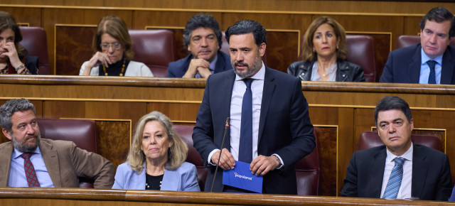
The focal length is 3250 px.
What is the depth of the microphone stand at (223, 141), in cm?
1457.4
